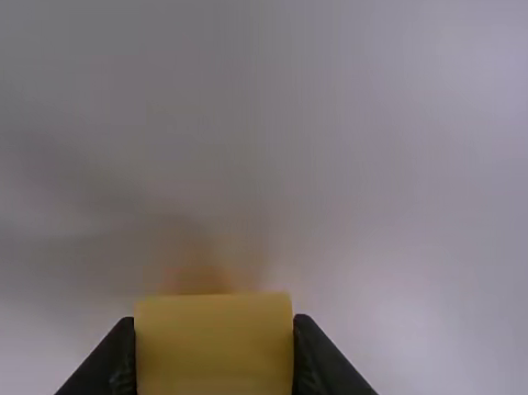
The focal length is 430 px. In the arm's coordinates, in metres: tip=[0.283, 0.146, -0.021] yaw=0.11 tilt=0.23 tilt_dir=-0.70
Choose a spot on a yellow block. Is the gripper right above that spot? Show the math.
Yellow block: pixel (214, 352)
Going straight down, the gripper lands at: (217, 340)
Error right in the image: about -0.002 m
Error up in the image: about 0.008 m, after correcting for the viewing angle (in raw pixels, the point is below the landing spot)
Image right, in the arm's axes = (cos(yaw), sin(yaw)) = (cos(0.11), sin(0.11)) = (0.994, 0.110)
Image up, in the arm's axes = (-sin(yaw), cos(yaw)) = (-0.110, 0.994)
Move = error right * image right + error up * image up = -0.002 * (0.994, 0.110) + 0.008 * (-0.110, 0.994) = (-0.003, 0.008) m
Goal = tip + move = (0.283, 0.146) + (-0.003, 0.008) = (0.280, 0.154) m
Length of the move = sqrt((-0.003)^2 + 0.008^2) = 0.009 m
Lined up (within 0.02 m)? 0.009 < 0.02, so yes
